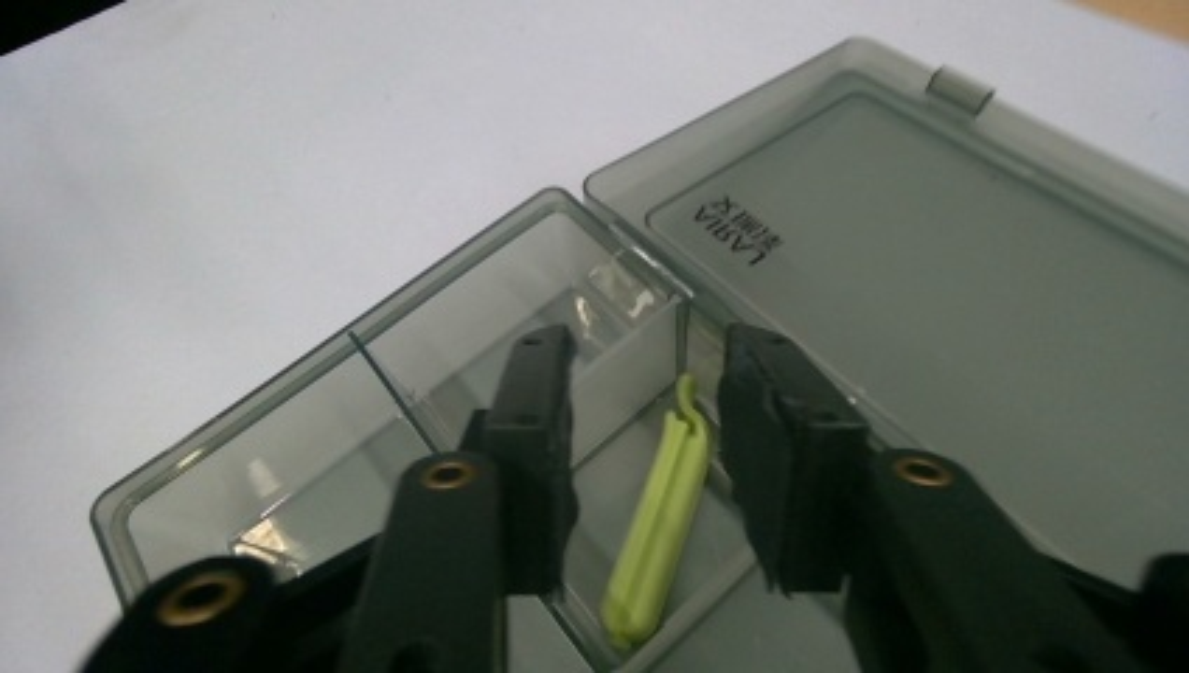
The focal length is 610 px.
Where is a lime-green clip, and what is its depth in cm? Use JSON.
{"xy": [657, 525], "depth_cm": 14.9}
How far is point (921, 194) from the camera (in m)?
0.19
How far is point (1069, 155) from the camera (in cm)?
19.0
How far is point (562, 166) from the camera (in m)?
0.22
